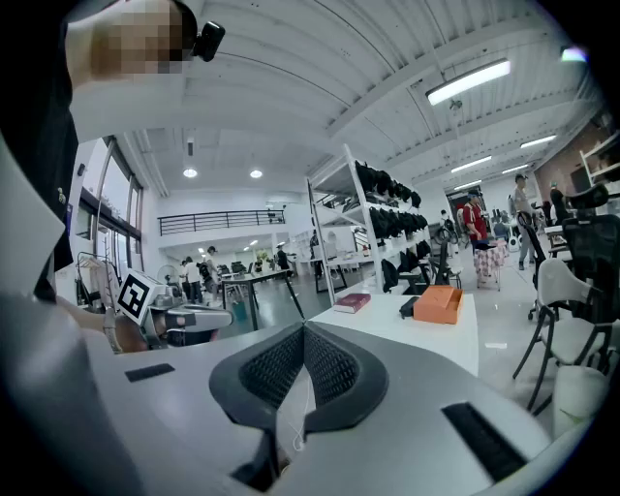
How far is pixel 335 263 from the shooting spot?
1.414 metres

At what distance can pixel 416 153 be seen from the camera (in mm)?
2349

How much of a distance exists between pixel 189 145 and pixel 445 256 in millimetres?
5872

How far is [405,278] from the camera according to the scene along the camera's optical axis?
1286 millimetres

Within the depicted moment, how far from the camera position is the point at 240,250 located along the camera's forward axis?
5.963 meters

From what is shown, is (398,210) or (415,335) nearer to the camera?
(415,335)

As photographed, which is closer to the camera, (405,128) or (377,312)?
(377,312)

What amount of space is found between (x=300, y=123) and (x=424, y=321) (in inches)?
92.14

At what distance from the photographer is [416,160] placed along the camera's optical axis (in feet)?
9.298

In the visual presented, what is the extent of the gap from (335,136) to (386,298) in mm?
2135

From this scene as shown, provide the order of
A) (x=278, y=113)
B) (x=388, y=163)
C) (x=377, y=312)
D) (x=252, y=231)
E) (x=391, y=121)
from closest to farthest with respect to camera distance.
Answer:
(x=377, y=312), (x=278, y=113), (x=391, y=121), (x=388, y=163), (x=252, y=231)

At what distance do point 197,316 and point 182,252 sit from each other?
23.239ft

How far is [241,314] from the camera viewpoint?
226.4 cm

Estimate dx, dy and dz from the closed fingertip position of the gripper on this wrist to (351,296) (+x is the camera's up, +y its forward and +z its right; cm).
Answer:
(-28.1, 85.5, 29.9)

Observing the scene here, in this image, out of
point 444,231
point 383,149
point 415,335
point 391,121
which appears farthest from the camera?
point 383,149

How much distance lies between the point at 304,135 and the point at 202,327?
7.264 ft

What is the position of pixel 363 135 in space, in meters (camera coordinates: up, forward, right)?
(1.893, 1.995, 0.914)

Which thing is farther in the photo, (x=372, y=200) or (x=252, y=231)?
(x=252, y=231)

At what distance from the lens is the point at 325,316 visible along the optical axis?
2.792 feet

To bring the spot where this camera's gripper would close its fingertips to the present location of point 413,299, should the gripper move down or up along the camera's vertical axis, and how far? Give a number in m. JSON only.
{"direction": "down", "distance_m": 0.208}

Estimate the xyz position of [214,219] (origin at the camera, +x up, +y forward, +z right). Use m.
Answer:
(1.245, 5.540, -4.008)

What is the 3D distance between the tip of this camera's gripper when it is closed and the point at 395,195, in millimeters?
1979

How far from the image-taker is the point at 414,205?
80.15 inches

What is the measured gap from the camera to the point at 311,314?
84.55 inches

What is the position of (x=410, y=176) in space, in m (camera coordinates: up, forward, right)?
(2.263, 3.793, 3.187)

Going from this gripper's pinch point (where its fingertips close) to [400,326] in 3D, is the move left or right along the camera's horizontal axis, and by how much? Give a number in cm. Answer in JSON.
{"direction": "right", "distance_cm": 41.0}

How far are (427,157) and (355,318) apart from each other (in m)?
4.227
